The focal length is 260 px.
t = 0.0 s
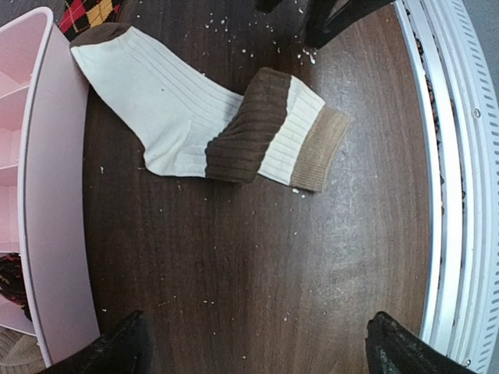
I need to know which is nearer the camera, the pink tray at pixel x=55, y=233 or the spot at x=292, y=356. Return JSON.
{"value": "pink tray at pixel x=55, y=233"}
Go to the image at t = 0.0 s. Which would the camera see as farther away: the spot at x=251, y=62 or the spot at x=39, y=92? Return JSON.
{"value": "spot at x=251, y=62"}
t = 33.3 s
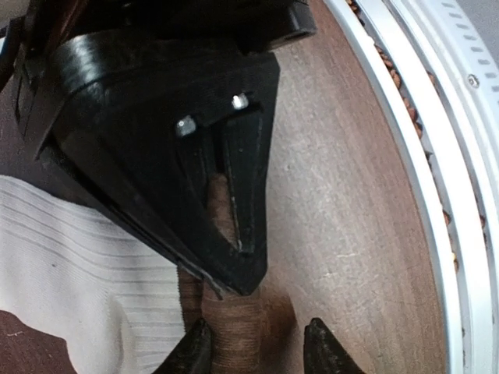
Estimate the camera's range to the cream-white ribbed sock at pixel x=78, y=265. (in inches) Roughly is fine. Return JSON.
{"value_in": 4}
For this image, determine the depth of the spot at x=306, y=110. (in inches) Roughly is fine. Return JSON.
{"value_in": 5}
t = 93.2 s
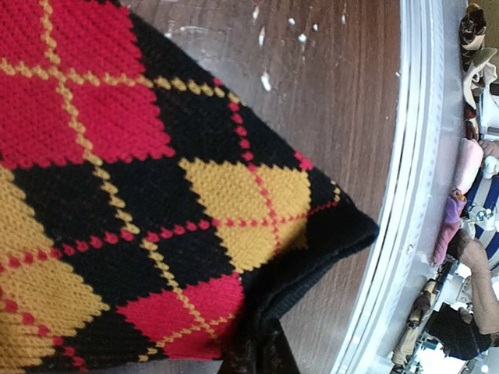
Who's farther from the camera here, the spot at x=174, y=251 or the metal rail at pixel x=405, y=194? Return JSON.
{"value": "metal rail at pixel x=405, y=194"}
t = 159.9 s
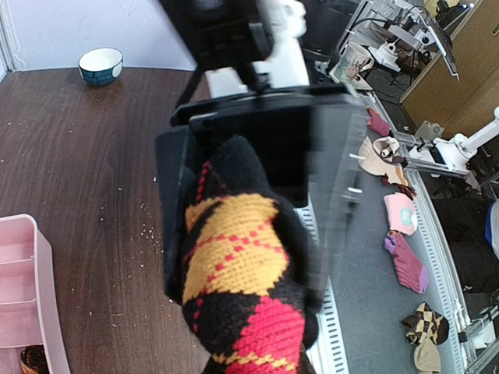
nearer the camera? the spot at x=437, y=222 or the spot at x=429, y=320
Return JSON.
{"value": "spot at x=429, y=320"}
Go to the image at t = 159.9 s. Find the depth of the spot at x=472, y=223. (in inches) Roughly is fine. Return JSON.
{"value_in": 30}
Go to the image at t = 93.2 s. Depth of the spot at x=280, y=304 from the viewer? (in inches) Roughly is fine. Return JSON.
{"value_in": 3}
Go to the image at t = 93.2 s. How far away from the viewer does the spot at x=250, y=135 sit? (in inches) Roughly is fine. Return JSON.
{"value_in": 3}
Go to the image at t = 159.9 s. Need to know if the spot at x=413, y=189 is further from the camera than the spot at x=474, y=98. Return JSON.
{"value": false}
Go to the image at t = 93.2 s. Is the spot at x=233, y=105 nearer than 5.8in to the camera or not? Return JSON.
{"value": true}
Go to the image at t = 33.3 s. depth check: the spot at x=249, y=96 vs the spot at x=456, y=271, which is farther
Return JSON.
{"value": "spot at x=456, y=271"}
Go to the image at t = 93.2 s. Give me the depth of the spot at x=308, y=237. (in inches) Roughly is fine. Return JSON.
{"value_in": 3}
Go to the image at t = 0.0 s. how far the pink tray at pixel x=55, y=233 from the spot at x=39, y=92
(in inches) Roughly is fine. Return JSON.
{"value_in": 4}
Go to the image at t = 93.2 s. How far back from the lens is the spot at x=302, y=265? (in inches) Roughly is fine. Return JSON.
{"value_in": 3}
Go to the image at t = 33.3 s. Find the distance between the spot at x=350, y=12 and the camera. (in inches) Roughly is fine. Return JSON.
{"value_in": 5}
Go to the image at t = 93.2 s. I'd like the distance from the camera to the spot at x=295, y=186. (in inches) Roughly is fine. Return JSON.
{"value_in": 3}
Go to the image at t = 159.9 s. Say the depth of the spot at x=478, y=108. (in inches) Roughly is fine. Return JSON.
{"value_in": 65}
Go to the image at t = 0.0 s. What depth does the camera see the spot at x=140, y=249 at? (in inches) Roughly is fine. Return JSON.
{"value_in": 8}
